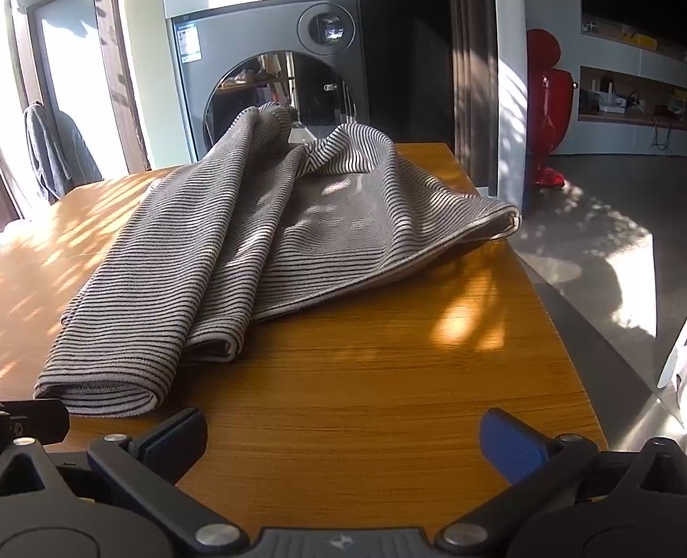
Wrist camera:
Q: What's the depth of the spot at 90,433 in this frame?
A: Approximately 17.3 centimeters.
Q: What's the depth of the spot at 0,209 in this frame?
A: Approximately 119.3 centimeters.
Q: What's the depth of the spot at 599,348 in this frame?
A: Approximately 87.7 centimeters.
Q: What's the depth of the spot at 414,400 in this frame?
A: Approximately 18.4 centimeters.
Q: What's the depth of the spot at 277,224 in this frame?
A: Approximately 31.5 centimeters.
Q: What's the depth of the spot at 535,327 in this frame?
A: Approximately 21.6 centimeters.
